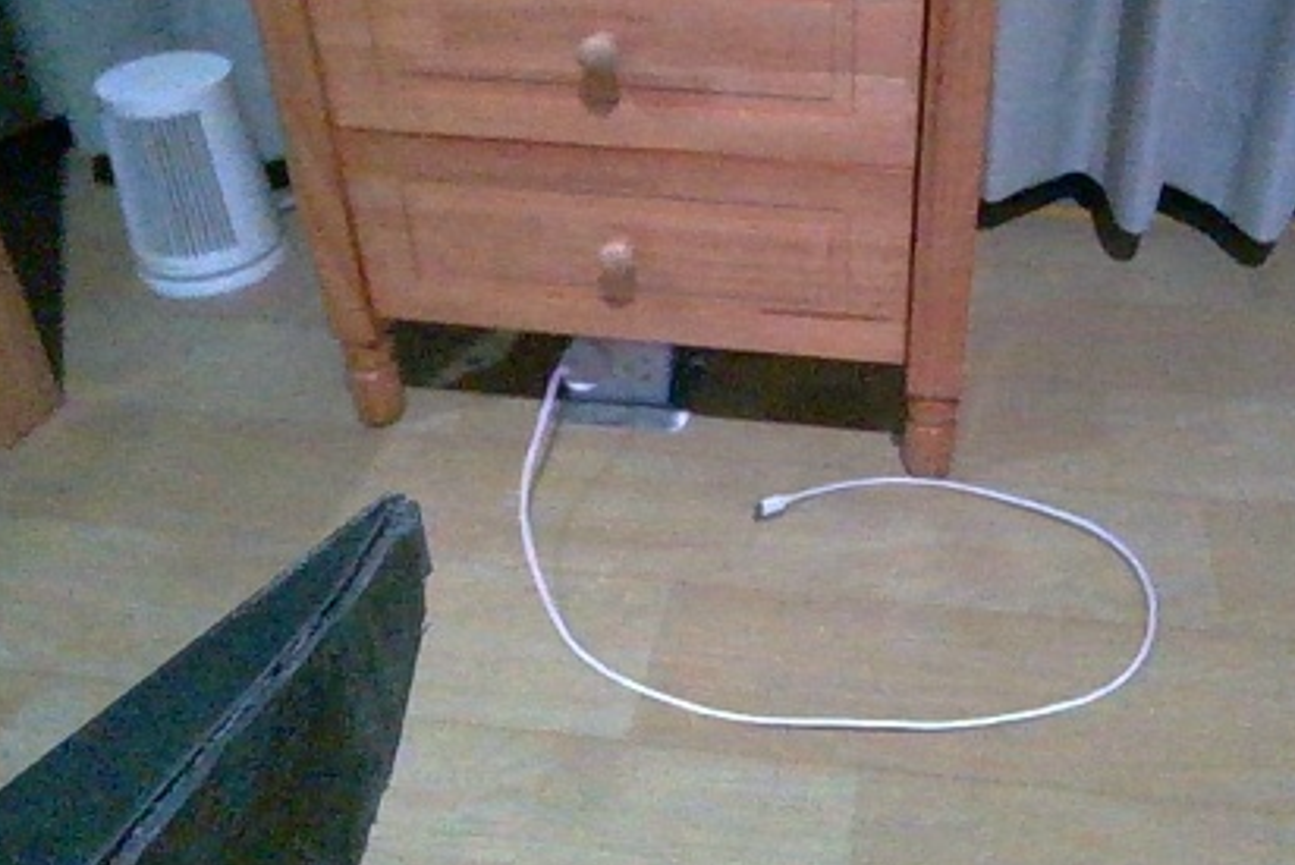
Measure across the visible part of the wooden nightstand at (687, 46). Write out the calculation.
True size ≈ 43.7 cm
Opposite edges: (257, 7), (989, 75)
Size in pixels = √((989 - 257)² + (75 - 7)²) = 735 px
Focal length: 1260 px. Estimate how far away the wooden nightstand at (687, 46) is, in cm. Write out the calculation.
Depth = focal length · true size / size in pixels = 1260 · 43.7 / 735 = 74.9 cm
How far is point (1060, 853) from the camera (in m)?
0.669
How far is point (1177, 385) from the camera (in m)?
1.023
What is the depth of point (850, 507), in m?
0.881
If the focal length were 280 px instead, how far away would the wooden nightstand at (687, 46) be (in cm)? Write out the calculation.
Depth = focal length · true size / size in pixels = 280 · 43.7 / 735 = 16.6 cm
